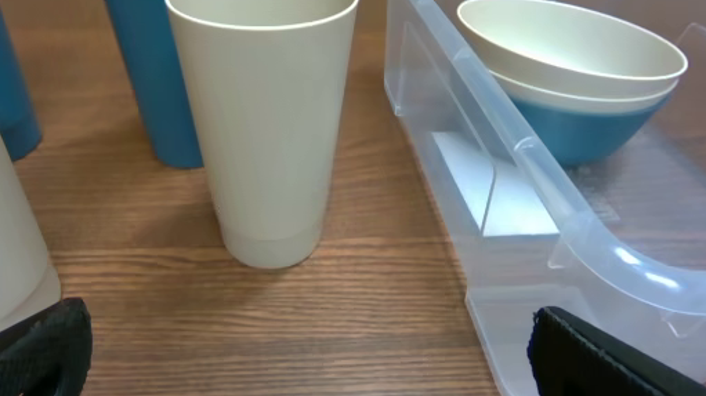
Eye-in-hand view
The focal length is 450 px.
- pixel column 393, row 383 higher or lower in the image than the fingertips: lower
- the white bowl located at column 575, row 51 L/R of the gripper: right
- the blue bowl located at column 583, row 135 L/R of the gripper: right
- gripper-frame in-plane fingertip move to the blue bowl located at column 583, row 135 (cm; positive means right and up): 19.3, -5.1
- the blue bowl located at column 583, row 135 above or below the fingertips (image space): above
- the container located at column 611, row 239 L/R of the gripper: right
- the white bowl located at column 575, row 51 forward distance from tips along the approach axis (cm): 34.4
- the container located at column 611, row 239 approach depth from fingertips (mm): 48
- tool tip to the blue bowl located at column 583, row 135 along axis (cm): 22.6
